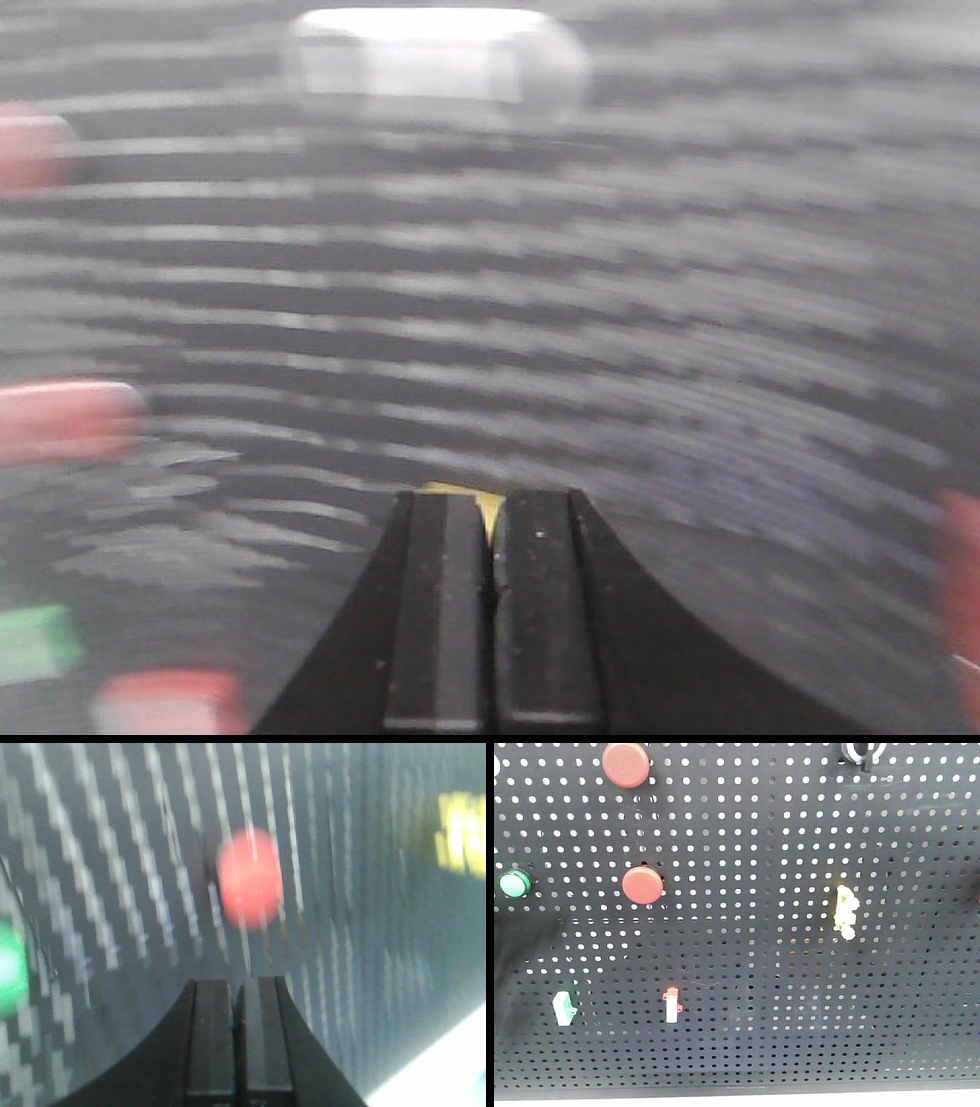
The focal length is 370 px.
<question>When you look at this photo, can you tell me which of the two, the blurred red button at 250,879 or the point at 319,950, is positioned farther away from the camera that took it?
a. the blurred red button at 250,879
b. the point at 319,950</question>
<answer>b</answer>
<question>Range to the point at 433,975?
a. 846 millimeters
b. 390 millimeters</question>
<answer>b</answer>
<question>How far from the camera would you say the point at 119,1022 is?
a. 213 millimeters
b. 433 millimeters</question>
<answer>a</answer>
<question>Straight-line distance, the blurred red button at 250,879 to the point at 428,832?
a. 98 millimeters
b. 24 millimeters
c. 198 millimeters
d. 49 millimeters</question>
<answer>c</answer>
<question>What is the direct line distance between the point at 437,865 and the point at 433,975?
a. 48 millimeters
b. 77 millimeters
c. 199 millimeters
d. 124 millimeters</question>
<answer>d</answer>
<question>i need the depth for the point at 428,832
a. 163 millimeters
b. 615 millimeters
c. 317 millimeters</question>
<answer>c</answer>
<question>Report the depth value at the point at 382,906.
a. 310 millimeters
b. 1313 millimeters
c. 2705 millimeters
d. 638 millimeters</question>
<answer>a</answer>
